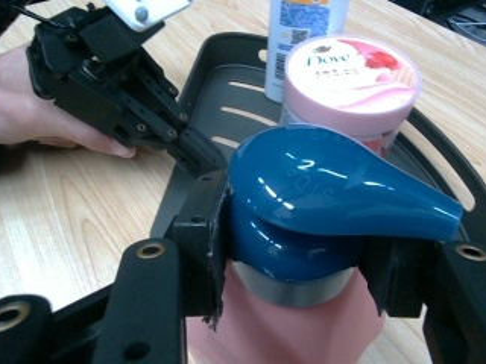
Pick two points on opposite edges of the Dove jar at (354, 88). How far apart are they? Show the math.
Real size ≈ 9.0 cm
Edges: (287, 62), (409, 110)
Size in the image = √((409 − 287)² + (110 − 62)²) = 131 px
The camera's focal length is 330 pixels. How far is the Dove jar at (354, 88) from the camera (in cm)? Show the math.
Depth = focal length × real size ÷ size in the image = 330 × 9.0 ÷ 131 = 22.7 cm
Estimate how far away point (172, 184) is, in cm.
25.5
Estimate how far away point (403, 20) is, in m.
0.436
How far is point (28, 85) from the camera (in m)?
0.208
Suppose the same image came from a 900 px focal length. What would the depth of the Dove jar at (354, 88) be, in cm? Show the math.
Depth = focal length × real size ÷ size in the image = 900 × 9.0 ÷ 131 = 61.8 cm
